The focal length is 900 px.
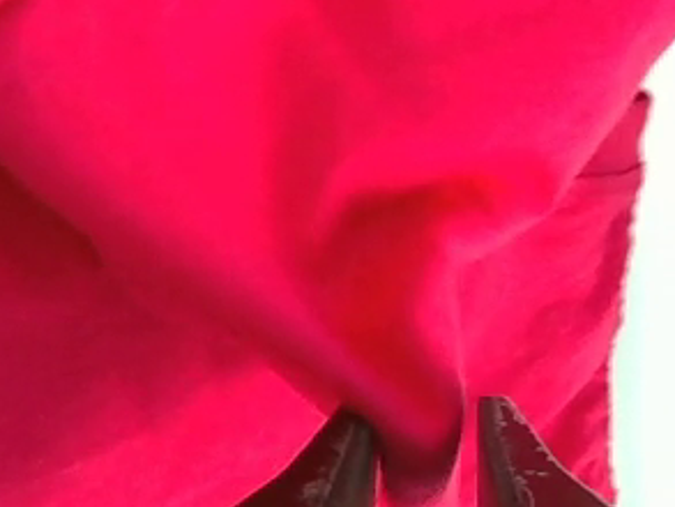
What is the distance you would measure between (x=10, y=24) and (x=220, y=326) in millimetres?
65

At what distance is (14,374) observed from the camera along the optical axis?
0.14 m

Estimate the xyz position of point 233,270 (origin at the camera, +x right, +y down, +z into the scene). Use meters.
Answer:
(-0.016, 0.003, 0.148)

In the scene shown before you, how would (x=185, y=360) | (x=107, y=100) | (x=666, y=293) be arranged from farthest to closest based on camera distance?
(x=666, y=293), (x=185, y=360), (x=107, y=100)

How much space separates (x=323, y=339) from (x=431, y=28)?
0.06 m

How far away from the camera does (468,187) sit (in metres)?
0.17

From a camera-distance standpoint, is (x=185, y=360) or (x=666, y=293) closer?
(x=185, y=360)

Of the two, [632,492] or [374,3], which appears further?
[632,492]

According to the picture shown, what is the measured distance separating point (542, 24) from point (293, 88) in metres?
0.05

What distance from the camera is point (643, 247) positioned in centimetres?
32.0

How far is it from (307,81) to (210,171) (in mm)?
26

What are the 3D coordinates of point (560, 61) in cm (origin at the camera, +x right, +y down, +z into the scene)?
(4.3, -3.7, 17.2)

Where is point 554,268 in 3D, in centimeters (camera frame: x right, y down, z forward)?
(6.3, 0.4, 25.6)

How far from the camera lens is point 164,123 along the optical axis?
144 millimetres

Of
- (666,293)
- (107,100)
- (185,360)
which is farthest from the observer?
(666,293)

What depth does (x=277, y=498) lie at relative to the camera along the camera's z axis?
0.324 ft

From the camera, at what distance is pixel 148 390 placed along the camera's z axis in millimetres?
161

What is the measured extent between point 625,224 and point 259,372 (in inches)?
5.87

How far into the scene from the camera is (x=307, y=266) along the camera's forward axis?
15.4 centimetres

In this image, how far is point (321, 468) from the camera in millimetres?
108

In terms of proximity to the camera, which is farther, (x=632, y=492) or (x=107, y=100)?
(x=632, y=492)

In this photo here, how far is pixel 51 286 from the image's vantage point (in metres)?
0.14

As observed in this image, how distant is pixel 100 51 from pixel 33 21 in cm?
1.0
